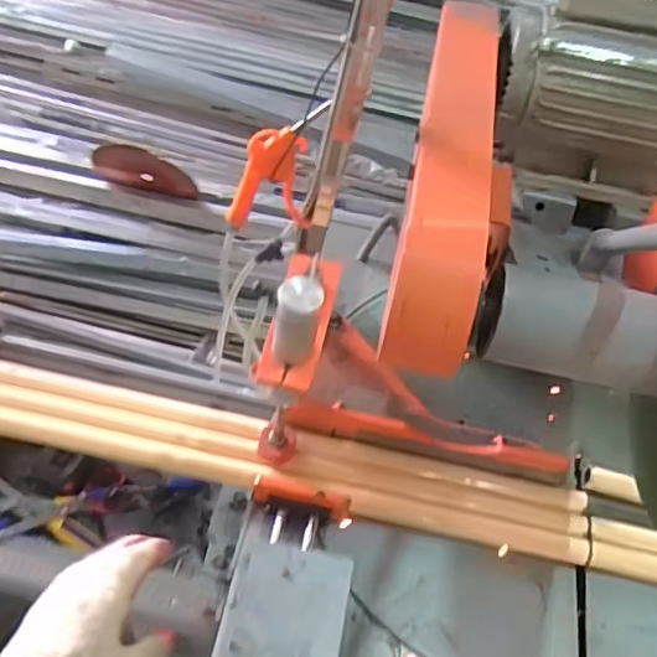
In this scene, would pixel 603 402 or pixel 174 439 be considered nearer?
pixel 174 439

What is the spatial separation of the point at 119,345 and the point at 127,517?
939mm

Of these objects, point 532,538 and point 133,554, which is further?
point 532,538

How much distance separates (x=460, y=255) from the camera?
537mm

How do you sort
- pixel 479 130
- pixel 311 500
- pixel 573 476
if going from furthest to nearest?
1. pixel 573 476
2. pixel 311 500
3. pixel 479 130

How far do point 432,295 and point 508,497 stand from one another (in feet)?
1.21

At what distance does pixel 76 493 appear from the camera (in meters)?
0.87

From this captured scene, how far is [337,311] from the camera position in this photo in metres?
0.96

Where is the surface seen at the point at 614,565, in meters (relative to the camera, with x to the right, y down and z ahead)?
(0.317, 0.263, 0.775)

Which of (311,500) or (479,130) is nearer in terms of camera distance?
(479,130)

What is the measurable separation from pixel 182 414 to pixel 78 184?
4.237 ft

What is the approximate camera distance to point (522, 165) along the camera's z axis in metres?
0.82

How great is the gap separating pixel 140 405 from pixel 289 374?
0.30 meters

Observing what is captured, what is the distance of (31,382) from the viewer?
33.28 inches

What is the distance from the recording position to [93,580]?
50.6 centimetres

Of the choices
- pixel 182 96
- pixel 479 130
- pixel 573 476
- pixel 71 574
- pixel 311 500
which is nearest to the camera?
pixel 71 574

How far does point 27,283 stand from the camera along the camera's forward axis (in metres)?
1.77

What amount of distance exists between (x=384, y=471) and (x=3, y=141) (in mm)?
1768

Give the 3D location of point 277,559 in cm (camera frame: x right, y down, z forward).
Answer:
(-5.2, 23.5, 71.0)

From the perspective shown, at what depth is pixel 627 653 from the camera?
2.402ft

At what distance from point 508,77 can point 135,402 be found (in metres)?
0.58

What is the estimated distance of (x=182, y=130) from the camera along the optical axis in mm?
2086

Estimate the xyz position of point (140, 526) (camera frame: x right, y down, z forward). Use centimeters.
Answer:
(-22.9, 24.1, 85.2)
